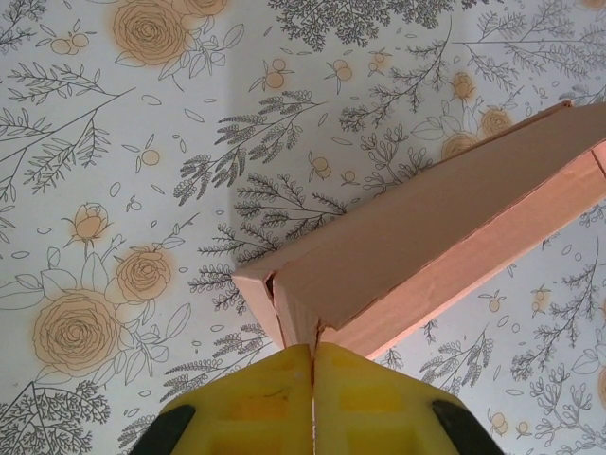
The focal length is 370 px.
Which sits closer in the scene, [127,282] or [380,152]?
[127,282]

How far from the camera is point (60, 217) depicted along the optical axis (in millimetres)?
190

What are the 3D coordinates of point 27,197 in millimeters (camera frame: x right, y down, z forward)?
(-143, -16, 188)

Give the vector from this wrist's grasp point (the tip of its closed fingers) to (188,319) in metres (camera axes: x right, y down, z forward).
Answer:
(-0.066, 0.015, 0.106)

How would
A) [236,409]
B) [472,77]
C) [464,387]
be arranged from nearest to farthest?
[236,409], [464,387], [472,77]

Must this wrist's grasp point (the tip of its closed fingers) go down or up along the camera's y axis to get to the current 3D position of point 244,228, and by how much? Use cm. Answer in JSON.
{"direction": "up", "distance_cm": 3.4}

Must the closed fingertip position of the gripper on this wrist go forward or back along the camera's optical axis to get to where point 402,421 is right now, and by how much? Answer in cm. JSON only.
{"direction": "back", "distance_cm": 3.5}

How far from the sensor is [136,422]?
187 mm

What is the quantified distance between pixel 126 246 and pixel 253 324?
0.081 m

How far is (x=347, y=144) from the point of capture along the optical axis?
0.238m

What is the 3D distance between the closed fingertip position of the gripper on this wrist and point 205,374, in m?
0.127

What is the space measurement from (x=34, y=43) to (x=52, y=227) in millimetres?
102

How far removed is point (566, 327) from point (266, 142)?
249mm

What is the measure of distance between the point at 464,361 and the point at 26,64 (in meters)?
0.310

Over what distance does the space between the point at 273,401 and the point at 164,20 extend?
23.0cm

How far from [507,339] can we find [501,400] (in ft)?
0.130

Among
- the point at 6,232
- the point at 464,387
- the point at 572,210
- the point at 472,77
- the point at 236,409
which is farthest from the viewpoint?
the point at 472,77

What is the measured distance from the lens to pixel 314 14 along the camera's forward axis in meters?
0.245

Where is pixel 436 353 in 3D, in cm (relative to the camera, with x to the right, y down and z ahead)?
(8.3, 8.0, 23.4)

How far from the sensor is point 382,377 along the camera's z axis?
0.072 meters

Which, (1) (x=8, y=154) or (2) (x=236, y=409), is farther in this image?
(1) (x=8, y=154)

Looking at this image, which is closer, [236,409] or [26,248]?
[236,409]

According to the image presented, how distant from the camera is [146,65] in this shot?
21.2 centimetres

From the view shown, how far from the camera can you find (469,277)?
0.121 m

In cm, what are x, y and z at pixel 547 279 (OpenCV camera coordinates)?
(17.5, 3.7, 26.5)

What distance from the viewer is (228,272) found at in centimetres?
20.9

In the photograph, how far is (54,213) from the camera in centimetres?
19.0
